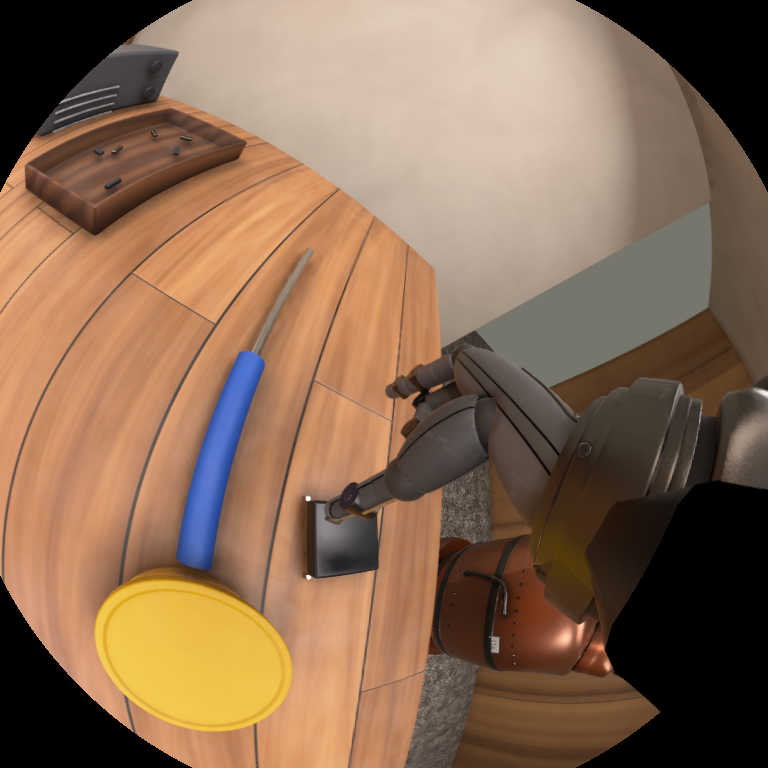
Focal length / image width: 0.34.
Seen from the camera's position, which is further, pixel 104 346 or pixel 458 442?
pixel 104 346

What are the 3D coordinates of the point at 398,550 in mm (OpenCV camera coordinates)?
(14, 163, 217)

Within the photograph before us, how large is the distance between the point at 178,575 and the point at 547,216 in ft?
4.453

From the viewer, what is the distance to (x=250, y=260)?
0.223 meters

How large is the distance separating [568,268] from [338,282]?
4.101 ft

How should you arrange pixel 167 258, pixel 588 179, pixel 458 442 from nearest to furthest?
pixel 458 442 → pixel 167 258 → pixel 588 179

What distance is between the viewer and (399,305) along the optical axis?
387 millimetres

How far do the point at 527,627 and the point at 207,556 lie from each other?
52.4 cm

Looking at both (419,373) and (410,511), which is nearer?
(419,373)

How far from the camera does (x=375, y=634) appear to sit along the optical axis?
0.516 feet

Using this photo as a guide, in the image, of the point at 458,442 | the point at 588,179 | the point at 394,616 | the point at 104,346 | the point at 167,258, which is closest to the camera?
the point at 458,442

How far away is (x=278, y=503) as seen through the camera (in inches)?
6.49

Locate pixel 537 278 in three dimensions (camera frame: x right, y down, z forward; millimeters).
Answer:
(763, -524, 1055)

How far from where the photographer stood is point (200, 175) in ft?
0.652

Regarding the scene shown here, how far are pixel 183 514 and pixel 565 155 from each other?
1342 mm

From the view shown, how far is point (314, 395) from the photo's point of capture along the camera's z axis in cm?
22.4

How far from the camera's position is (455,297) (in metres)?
1.243

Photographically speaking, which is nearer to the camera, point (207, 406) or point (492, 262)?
point (207, 406)

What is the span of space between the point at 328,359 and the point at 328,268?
5.33 inches

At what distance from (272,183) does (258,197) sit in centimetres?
6.4

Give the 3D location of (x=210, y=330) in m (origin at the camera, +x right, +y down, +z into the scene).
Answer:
(-0.140, -0.043, 0.173)

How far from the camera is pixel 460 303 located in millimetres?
1270

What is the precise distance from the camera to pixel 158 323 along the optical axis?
14.1 centimetres
